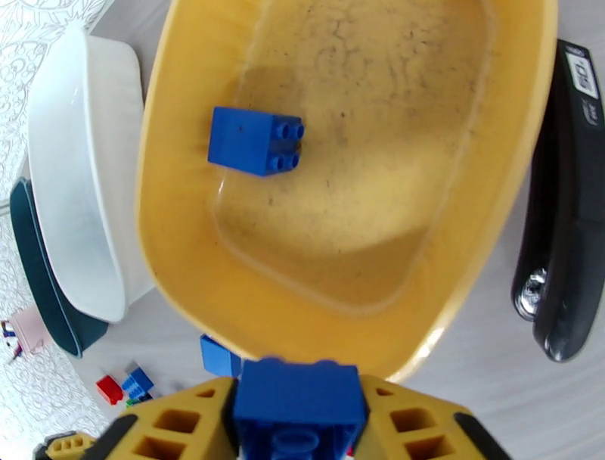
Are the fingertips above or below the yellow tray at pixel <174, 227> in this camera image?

Below.

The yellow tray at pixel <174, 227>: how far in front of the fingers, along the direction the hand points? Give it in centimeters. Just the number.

10.2

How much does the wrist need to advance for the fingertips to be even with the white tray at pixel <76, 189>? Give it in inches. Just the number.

8.4

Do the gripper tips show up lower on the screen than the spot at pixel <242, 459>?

No.

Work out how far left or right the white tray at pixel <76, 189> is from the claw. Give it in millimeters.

249 to the left

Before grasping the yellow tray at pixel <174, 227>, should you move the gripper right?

No.

